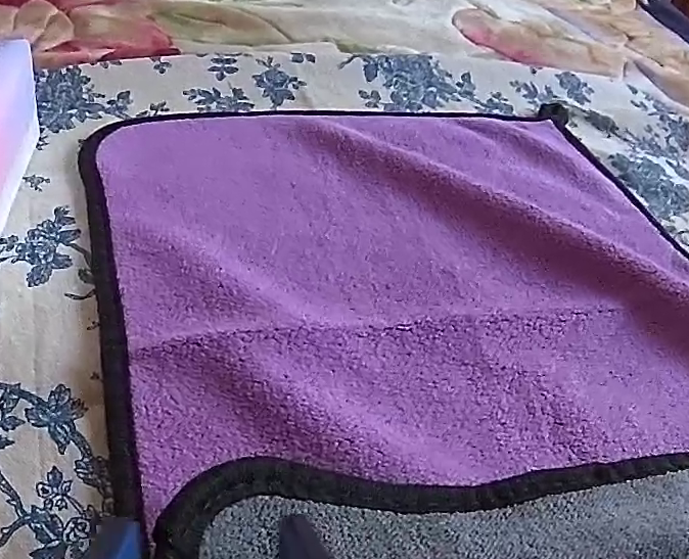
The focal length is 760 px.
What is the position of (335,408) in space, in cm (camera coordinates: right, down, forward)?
(-0.2, 4.0, 23.3)

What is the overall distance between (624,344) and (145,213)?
20.3 cm

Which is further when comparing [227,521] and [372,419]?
[372,419]

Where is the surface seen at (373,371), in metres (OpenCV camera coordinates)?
(0.010, 0.030, 0.253)

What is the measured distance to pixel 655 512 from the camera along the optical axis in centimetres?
20.9

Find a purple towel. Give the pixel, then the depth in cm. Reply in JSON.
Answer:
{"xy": [411, 285], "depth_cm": 29.8}

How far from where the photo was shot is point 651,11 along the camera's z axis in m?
0.843

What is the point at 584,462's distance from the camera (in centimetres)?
23.7

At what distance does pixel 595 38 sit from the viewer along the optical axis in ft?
2.325

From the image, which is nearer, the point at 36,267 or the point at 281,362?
the point at 281,362

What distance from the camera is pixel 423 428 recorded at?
9.36 inches

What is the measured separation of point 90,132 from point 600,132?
316 millimetres

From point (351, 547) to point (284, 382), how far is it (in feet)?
0.239

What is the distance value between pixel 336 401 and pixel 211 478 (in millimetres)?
78

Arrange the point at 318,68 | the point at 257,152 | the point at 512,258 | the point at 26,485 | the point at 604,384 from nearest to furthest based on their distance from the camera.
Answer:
the point at 26,485
the point at 604,384
the point at 512,258
the point at 257,152
the point at 318,68

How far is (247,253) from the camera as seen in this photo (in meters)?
0.300

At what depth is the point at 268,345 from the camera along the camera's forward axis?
249mm

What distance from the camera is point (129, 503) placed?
7.84 inches
